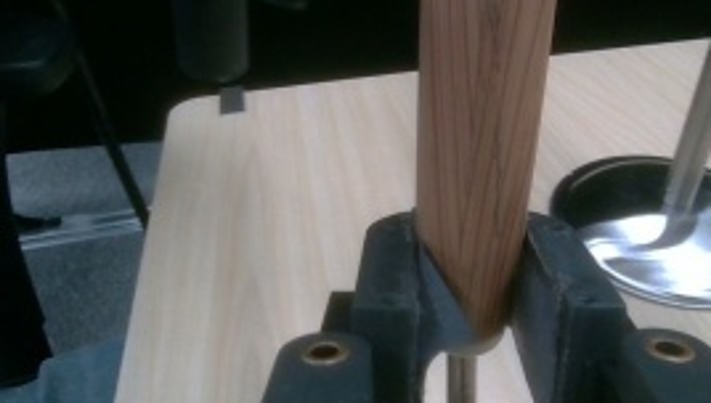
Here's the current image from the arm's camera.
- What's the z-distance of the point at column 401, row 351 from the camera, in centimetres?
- I'd say 7.4 cm.
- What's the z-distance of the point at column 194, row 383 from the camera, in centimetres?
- I'd say 28.7 cm.
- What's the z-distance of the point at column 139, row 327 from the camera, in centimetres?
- I'd say 31.9 cm.
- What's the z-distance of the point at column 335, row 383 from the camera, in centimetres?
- I'd say 6.4 cm.
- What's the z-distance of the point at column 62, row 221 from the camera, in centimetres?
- I'd say 138.7 cm.
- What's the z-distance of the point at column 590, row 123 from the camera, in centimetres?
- I'd say 44.5 cm.
